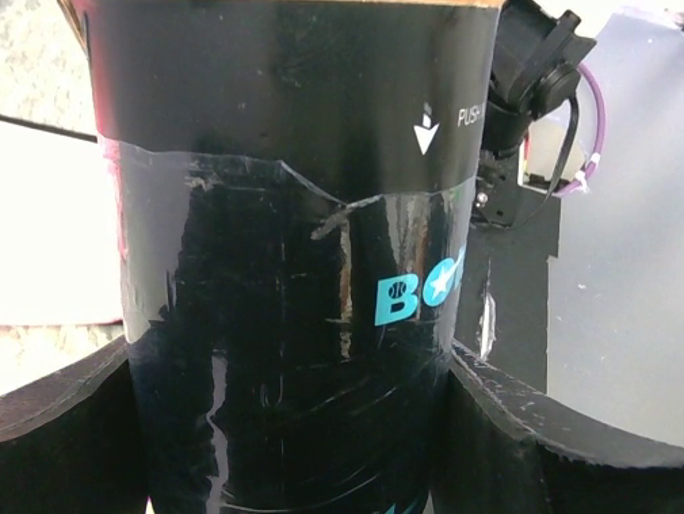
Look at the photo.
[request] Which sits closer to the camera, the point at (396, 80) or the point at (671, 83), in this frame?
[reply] the point at (396, 80)
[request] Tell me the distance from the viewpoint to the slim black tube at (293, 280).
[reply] around 7 cm
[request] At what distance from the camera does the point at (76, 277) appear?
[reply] around 36 cm
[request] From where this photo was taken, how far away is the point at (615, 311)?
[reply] around 46 cm
